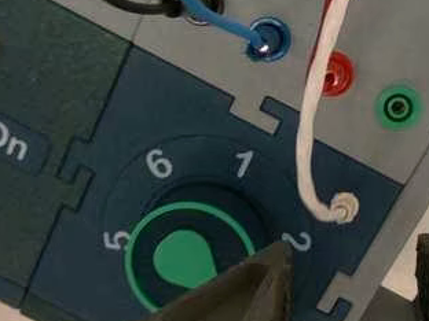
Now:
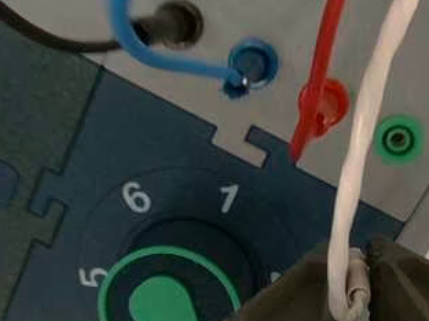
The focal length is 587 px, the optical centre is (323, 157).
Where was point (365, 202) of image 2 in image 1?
[366, 164]
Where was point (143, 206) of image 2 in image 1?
[165, 172]
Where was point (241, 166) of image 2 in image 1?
[256, 134]
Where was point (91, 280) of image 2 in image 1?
[115, 243]
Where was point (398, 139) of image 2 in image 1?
[398, 107]
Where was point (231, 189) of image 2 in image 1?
[246, 156]
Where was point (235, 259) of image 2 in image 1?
[250, 218]
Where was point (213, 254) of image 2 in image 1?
[231, 210]
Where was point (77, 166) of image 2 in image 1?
[105, 135]
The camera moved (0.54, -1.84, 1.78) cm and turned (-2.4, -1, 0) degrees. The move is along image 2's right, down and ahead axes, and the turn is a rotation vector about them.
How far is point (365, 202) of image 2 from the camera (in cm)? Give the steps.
Same point in image 1: (366, 164)
Lens distortion: small
Without the rotation = (366, 164) rotated by (2.4, 1, 0) degrees = (376, 139)
Parallax in y = 139 − 202 = -63 px
Pixels from centre = 139 − 157 = -18 px
Depth = (focal length × move down − pixels from centre × move ahead) / parallax = (587 × (-1.84) − (-18) × 1.78) / (-63) = (-1080.08 − (-32.04)) / (-63) = -1048.04 / (-63) = 16.6 cm
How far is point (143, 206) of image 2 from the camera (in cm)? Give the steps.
Same point in image 1: (165, 172)
Lens distortion: small
Without the rotation = (165, 172) rotated by (2.4, 1, 0) degrees = (176, 147)
Parallax in y = 147 − 206 = -59 px
Pixels from centre = 147 − 157 = -10 px
Depth = (focal length × move down − pixels from centre × move ahead) / parallax = (587 × (-1.84) − (-10) × 1.78) / (-59) = (-1080.08 − (-17.8)) / (-59) = -1062.28 / (-59) = 18.0 cm
